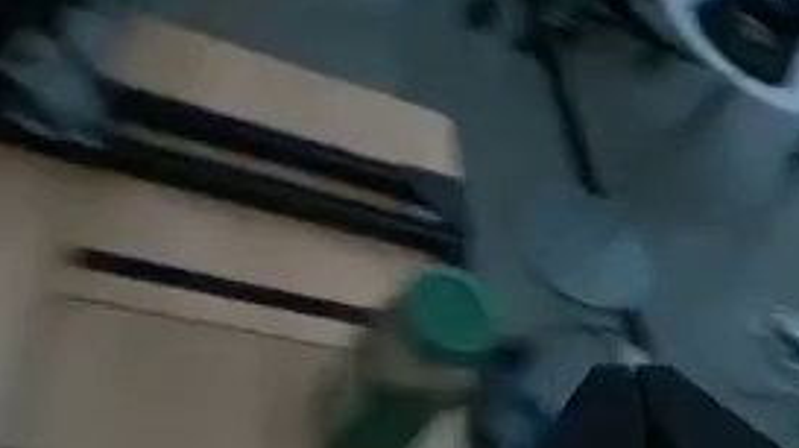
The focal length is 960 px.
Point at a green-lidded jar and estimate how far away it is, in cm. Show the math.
Location: (428, 346)
Endpoints: (364, 335), (450, 409)
Size in pixels = √((450 - 364)² + (409 - 335)²) = 113 px
True size ≈ 4.8 cm
Distance = focal length × true size / size in pixels = 960 × 4.8 / 113 = 40.8 cm
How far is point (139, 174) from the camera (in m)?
0.682
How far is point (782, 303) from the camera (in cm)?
254.4
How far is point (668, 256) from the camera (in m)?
2.403
